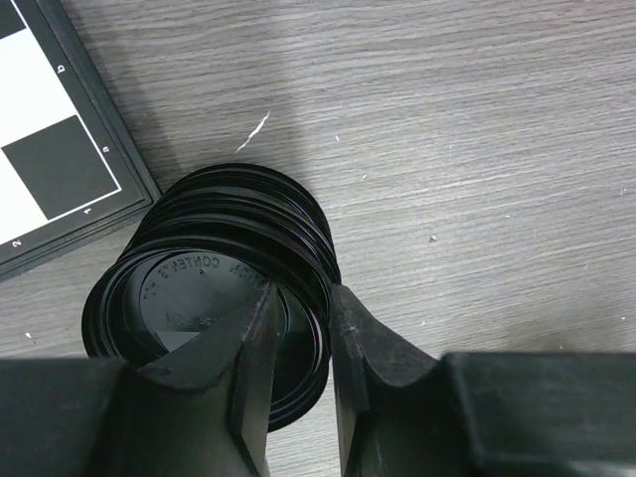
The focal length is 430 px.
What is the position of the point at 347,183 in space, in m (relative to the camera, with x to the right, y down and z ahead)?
(0.015, -0.029, 0.226)

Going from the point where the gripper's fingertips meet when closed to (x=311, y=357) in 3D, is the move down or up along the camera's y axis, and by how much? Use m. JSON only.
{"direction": "down", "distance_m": 0.026}

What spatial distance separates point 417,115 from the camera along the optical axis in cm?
22.1

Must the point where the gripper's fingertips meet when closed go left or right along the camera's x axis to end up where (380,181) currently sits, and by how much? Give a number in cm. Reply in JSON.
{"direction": "right", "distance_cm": 3.8}

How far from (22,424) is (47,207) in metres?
0.186

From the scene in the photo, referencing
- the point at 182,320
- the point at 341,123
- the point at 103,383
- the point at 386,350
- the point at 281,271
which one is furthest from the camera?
the point at 341,123

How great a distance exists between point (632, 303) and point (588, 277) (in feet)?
0.134

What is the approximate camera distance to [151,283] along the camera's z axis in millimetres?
154

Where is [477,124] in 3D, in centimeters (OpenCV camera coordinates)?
(8.4, -6.0, 22.8)

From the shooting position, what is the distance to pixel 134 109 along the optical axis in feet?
0.654

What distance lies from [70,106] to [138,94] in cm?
3.2

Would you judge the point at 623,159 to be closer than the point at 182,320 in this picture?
No

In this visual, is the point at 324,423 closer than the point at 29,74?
No

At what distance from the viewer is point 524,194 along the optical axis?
0.799 feet

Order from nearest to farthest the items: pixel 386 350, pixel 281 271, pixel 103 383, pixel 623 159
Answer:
1. pixel 103 383
2. pixel 386 350
3. pixel 281 271
4. pixel 623 159

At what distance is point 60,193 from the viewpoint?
0.185 m

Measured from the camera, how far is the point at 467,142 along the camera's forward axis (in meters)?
0.230

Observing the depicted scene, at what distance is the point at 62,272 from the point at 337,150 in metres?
0.154

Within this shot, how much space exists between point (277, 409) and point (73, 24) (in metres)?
0.186

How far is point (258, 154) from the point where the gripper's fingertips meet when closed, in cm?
9.2

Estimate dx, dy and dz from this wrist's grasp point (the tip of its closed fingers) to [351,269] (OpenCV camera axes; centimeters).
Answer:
(2.4, -0.1, 9.1)

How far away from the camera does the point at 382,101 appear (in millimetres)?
217

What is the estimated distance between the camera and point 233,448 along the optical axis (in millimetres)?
64

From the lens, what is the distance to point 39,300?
0.713 ft

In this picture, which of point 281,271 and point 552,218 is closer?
point 281,271

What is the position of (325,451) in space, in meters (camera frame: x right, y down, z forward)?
(0.005, 0.137, 0.274)

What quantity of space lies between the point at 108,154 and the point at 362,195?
124mm
